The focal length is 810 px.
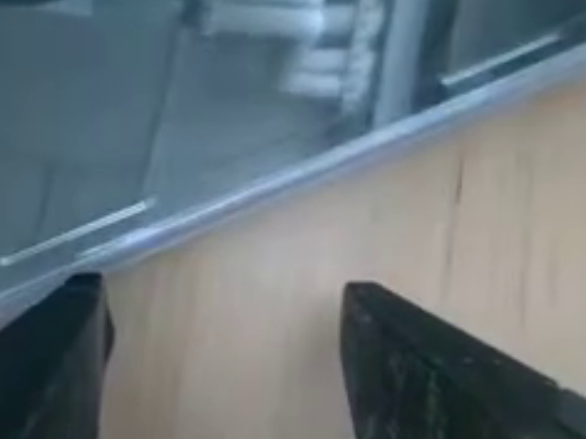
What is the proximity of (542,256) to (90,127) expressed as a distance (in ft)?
0.223

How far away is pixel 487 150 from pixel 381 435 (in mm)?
52

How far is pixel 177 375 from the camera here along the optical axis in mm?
108

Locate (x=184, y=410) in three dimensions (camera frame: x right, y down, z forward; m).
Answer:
(-0.015, 0.025, 0.106)

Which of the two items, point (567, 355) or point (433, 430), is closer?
point (433, 430)

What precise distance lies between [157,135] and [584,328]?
6.5 centimetres

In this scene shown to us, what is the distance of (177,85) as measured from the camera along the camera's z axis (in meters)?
0.122

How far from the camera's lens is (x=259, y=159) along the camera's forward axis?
12.0cm

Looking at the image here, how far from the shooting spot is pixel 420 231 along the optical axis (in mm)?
121

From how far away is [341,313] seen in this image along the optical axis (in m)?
0.115

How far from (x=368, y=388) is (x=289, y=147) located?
3.9 cm

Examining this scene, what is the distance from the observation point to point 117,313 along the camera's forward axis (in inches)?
4.31

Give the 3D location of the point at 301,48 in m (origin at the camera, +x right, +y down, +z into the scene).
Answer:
(0.001, -0.027, 0.129)

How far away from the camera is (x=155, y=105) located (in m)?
0.120

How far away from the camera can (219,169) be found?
4.65 inches

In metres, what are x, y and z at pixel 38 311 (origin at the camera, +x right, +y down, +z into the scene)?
(-0.029, 0.011, 0.088)

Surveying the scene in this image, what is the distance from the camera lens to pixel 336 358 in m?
0.114

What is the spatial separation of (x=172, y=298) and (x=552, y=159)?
0.062 m
